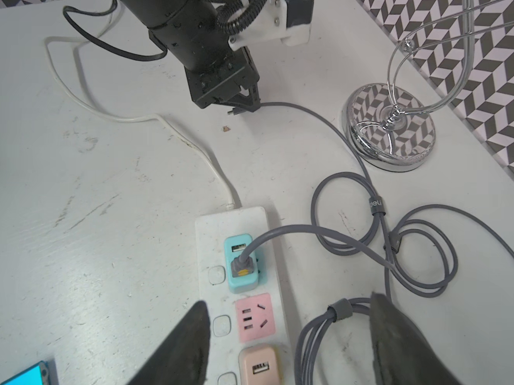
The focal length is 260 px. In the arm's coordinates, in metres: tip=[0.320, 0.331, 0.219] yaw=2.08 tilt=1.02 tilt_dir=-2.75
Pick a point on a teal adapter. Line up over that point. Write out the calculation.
Teal adapter: pixel (243, 283)
Where the gripper would land: (237, 323)
Offset right in the image ≈ 0.002 m
Offset up in the image ≈ 0.029 m
Image right, in the arm's axes = (cos(yaw), sin(yaw)) = (cos(2.08), sin(2.08)) = (-0.487, 0.873)
Image up, in the arm's axes = (-sin(yaw), cos(yaw)) = (-0.873, -0.487)
Move = offset right · image right + offset up · image up = 0.002 · (-0.487, 0.873) + 0.029 · (-0.873, -0.487) = (-0.026, -0.012) m
Target = tip + move = (0.320, 0.331) + (-0.026, -0.012) = (0.294, 0.319) m
Distance to move = √((-0.026)² + (-0.012)²) = 0.029 m
Lined up before moving (within 0.02 m)? 0.029 ≥ 0.02, so no
